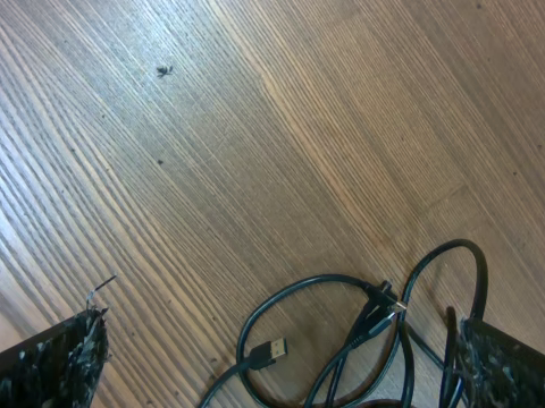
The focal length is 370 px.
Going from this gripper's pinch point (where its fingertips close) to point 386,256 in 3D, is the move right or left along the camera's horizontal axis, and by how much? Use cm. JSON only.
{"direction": "right", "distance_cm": 9.1}

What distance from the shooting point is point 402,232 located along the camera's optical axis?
29.8 centimetres

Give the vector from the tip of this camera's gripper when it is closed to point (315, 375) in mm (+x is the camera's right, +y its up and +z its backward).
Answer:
(32, -106, -202)

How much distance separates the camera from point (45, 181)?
0.266 meters

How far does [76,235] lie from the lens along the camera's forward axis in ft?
0.886

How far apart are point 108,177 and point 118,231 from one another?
0.132ft

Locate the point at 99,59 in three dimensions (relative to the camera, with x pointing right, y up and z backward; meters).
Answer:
(-0.122, 0.103, -0.265)

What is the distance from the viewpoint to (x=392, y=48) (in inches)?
11.36

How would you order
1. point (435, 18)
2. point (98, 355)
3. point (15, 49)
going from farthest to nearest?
point (435, 18) → point (15, 49) → point (98, 355)

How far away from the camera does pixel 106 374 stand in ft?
0.913

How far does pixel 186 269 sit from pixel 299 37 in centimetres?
19.5

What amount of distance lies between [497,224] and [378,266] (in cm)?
11.3

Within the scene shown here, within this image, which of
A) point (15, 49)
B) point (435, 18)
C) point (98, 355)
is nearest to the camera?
point (98, 355)

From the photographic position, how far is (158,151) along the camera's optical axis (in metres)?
0.273

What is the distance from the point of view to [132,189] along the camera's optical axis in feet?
0.894

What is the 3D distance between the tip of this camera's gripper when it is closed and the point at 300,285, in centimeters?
19.8

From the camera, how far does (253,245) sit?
0.285m

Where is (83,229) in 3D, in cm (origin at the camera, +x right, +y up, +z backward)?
(-13.6, -1.8, -27.0)

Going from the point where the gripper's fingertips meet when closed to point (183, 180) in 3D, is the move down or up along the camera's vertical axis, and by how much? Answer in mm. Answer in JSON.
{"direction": "up", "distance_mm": 51}

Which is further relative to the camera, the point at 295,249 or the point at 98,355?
the point at 295,249

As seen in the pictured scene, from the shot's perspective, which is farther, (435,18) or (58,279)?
(435,18)

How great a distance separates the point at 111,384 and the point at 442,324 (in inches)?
10.59

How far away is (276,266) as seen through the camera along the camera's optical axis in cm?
28.8

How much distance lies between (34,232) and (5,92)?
99 millimetres

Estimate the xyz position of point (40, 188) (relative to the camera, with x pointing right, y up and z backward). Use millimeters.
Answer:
(-164, 11, -266)

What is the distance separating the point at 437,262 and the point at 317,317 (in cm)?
11.2

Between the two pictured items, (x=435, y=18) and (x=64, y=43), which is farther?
(x=435, y=18)
